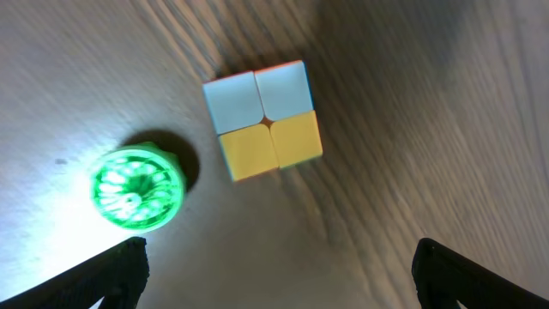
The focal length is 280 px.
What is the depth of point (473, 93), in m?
0.22
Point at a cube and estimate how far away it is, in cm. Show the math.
Position in the image: (246, 144)
Opposite edges: (242, 128), (256, 174)
Size in pixels = sqrt((256 - 242)**2 + (174 - 128)**2) = 48 px
True size ~ 2.4 cm
Depth = focal length * true size / size in pixels = 280 * 2.4 / 48 = 14.0 cm
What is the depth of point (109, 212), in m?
0.15
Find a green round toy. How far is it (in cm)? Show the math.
Position in the image: (138, 178)
Opposite edges: (95, 207), (180, 170)
Size in pixels = sqrt((180 - 95)**2 + (207 - 170)**2) = 93 px
True size ~ 4.9 cm
Depth = focal length * true size / size in pixels = 280 * 4.9 / 93 = 14.8 cm
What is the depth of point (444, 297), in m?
0.08
